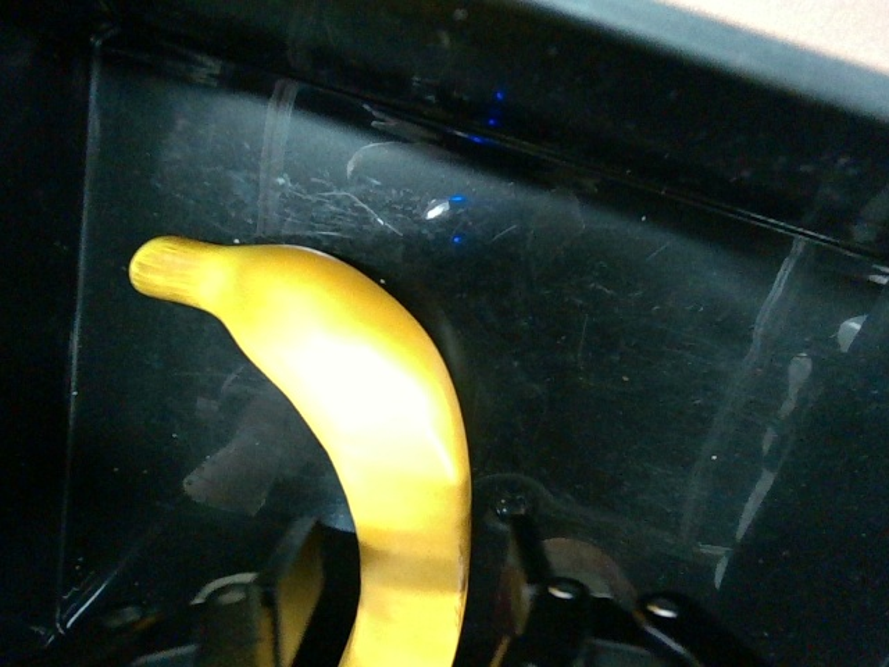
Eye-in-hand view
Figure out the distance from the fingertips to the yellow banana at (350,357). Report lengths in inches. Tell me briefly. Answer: 2.6 inches, roughly.
